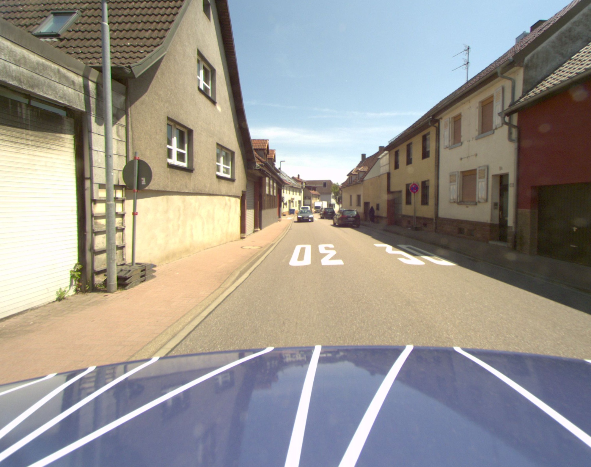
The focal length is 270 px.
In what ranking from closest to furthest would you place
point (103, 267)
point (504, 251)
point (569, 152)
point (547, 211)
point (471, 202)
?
point (103, 267) < point (569, 152) < point (547, 211) < point (504, 251) < point (471, 202)

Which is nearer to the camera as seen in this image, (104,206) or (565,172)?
(104,206)

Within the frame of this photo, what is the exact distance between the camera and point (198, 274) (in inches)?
268

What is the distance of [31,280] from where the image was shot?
14.1 feet

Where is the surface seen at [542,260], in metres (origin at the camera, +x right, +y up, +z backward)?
(7.52, -0.82, -7.70)

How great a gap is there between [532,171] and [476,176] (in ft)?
10.7

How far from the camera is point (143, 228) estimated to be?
249 inches

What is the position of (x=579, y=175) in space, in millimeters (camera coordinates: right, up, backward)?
(7245, 1466, -6177)

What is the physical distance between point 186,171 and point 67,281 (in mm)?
4133

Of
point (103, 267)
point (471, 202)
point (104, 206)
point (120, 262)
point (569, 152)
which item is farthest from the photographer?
point (471, 202)

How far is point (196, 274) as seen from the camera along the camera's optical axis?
6779 millimetres

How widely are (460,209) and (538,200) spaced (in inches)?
159

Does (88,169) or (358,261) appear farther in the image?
(358,261)

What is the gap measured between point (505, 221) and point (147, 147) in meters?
11.6

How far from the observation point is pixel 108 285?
498 centimetres

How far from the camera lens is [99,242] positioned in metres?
5.26

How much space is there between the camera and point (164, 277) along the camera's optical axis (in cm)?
656

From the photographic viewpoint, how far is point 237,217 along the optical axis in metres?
12.4

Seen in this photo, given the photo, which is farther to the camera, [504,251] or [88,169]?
[504,251]

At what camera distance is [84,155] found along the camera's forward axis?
4.78m

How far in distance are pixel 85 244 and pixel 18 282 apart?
950 millimetres

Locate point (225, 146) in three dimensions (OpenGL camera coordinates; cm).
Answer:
(-264, 338, -1043)

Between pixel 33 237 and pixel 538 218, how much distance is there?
11.8m
